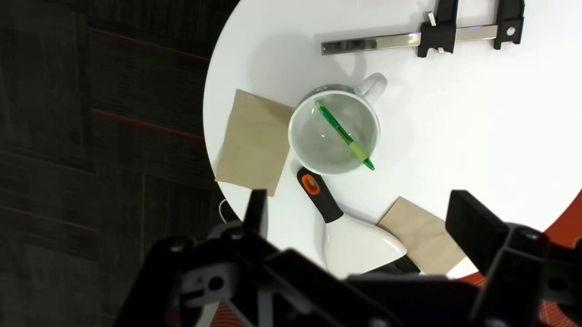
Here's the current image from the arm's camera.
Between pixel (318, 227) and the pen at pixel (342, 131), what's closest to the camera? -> The pen at pixel (342, 131)
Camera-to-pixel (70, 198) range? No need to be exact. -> ~155 centimetres
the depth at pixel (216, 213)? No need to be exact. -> ~149 centimetres
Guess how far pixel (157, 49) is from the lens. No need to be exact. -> ~120 centimetres
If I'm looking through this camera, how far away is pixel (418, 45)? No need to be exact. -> ~45 centimetres
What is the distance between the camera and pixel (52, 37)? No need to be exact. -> ~123 centimetres
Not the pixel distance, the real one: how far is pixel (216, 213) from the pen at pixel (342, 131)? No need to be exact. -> ~114 centimetres
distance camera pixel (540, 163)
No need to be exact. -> ~52 centimetres
